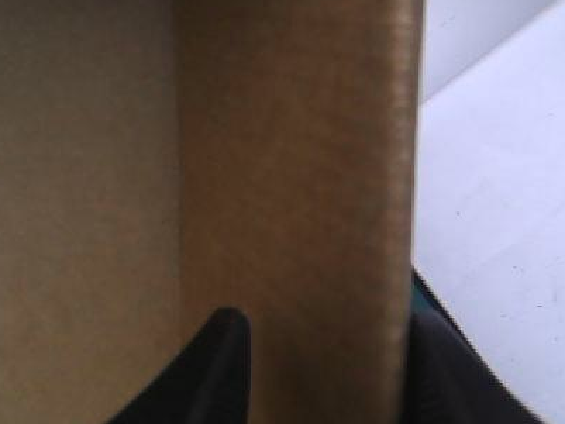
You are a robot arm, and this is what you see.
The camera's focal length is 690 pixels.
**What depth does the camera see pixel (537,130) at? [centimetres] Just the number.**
32.9

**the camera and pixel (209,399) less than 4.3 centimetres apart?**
no

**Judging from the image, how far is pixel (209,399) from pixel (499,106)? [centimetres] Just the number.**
27.5

